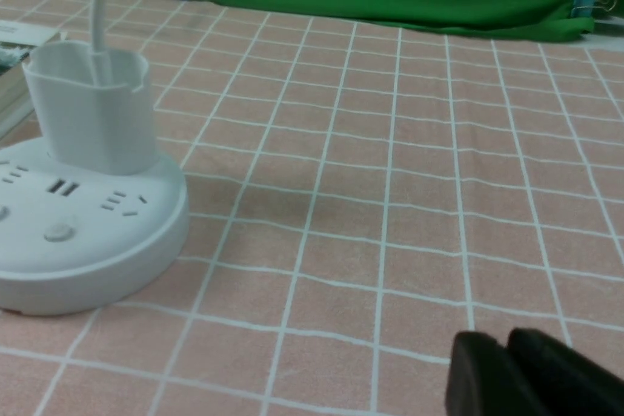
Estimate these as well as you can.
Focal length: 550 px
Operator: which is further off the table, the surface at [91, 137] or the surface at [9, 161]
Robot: the surface at [91, 137]
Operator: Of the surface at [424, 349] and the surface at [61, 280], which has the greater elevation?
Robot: the surface at [61, 280]
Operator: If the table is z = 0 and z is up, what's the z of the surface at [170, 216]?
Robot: 2.8 cm
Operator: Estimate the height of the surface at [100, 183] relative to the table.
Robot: 3.3 cm
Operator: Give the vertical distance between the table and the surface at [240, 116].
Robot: 0.0 cm
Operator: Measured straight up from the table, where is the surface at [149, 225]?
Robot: 3.0 cm
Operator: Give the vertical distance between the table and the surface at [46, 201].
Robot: 3.3 cm
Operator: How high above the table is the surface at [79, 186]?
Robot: 3.3 cm
